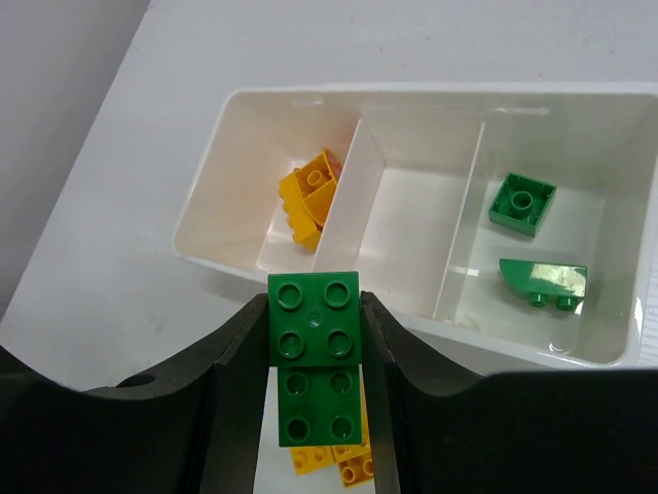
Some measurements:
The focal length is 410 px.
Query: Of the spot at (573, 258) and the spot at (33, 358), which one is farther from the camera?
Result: The spot at (33, 358).
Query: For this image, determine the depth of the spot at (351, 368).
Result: 14.8 cm.
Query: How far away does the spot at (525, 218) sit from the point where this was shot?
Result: 27.1 cm.
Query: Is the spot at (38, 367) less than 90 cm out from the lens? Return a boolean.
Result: True
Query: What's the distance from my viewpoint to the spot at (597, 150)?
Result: 23.8 cm.
